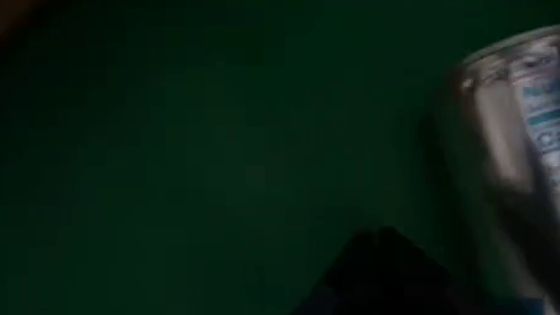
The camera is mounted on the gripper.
the green mat located at 350,134 depth value - 6.0 inches
est. distance the green mat located at 350,134 to the point at 369,79 - 0.9 inches
the point at 159,133–the point at 159,87 distance - 0.7 inches
the point at 125,177 / the point at 182,81 distance - 1.7 inches
dist the point at 240,185 to the point at 219,257 - 1.1 inches
the point at 182,81 distance from viewpoint - 6.6 inches
the point at 125,177 depth estimate - 6.6 inches
